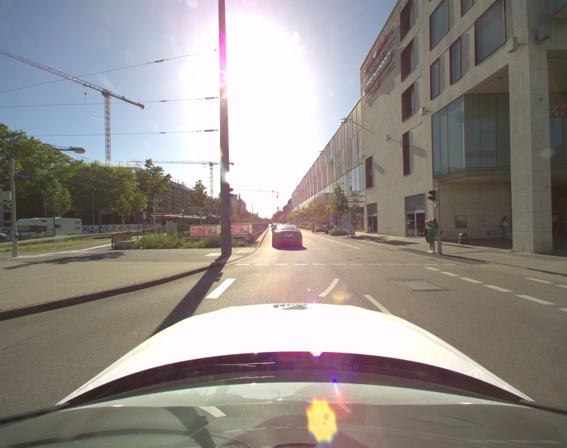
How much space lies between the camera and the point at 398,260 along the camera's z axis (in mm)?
8728

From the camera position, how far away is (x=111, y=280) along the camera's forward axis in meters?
5.24

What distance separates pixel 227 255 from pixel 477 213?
17.9m

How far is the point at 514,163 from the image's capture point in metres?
10.3

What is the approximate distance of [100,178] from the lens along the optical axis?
50.2 m

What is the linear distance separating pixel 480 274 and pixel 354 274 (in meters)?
3.77

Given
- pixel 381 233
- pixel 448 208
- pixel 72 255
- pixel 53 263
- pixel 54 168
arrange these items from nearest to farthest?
pixel 53 263 → pixel 72 255 → pixel 448 208 → pixel 381 233 → pixel 54 168

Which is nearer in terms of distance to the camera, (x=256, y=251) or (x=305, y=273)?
(x=305, y=273)

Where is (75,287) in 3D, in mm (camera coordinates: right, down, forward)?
(-4747, 1421, 4752)

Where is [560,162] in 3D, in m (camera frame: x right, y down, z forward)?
(16.71, -3.64, 12.97)

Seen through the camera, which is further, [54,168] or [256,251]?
[54,168]

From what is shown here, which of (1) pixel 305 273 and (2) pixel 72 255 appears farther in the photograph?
(2) pixel 72 255

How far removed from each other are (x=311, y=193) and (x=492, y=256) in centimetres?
5493

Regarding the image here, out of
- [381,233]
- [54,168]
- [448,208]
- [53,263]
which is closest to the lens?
[53,263]

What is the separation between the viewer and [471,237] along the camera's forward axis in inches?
614

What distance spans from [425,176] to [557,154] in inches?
266

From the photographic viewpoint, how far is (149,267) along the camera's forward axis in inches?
265

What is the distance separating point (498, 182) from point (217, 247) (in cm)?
2074

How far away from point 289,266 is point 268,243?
9.00 meters

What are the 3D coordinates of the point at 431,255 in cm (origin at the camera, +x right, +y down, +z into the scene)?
(685, 153, 1010)

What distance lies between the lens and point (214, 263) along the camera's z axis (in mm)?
7510

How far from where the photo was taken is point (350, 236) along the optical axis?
942 inches

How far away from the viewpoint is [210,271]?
22.2 feet
